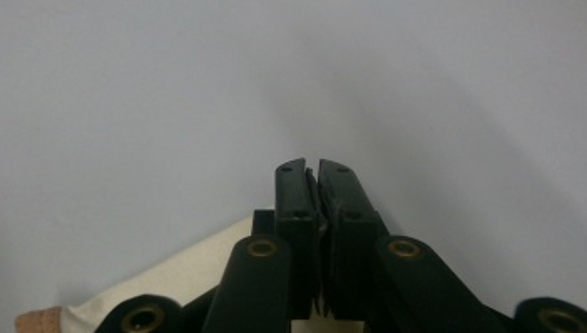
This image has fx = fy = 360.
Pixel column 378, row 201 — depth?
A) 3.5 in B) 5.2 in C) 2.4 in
B)
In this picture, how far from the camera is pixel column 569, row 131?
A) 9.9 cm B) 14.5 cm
B)
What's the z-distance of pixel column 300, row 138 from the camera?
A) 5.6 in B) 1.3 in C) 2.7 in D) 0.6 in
A)
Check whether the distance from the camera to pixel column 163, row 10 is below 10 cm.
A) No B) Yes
A)
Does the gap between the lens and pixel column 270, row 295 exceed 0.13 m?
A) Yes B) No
B)
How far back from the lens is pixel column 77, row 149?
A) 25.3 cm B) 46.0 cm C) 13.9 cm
C)
